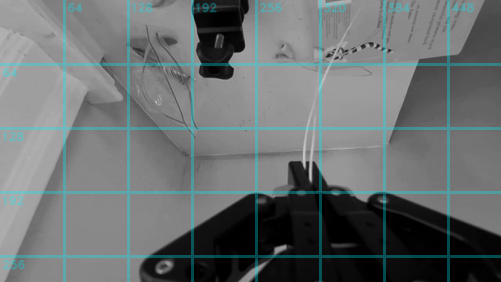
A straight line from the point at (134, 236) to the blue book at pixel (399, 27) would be 50 centimetres long.
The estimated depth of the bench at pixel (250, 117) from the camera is 55 centimetres.
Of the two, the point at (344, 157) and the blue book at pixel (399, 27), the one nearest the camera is the blue book at pixel (399, 27).
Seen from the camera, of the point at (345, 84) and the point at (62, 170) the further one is the point at (345, 84).
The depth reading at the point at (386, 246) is 9 centimetres.
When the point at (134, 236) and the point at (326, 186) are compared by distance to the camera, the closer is the point at (326, 186).
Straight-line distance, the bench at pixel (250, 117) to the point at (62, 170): 32 centimetres.
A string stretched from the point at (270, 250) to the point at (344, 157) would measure 53 centimetres.
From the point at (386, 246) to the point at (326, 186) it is 5 centimetres.
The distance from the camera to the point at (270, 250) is 12 centimetres.
